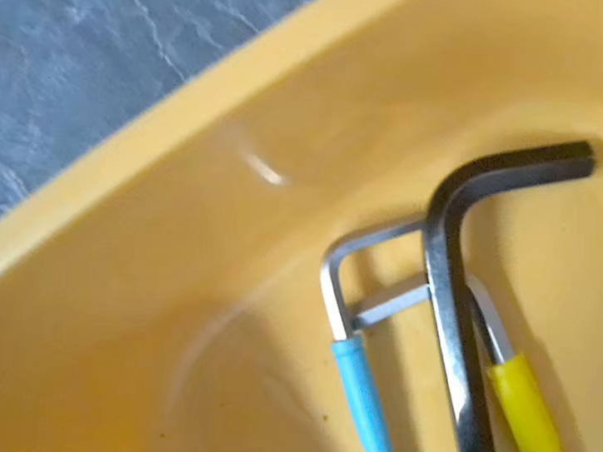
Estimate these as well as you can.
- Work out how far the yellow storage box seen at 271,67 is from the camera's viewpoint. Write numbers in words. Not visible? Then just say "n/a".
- three inches
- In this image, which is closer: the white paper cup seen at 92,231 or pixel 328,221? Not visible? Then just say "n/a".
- n/a
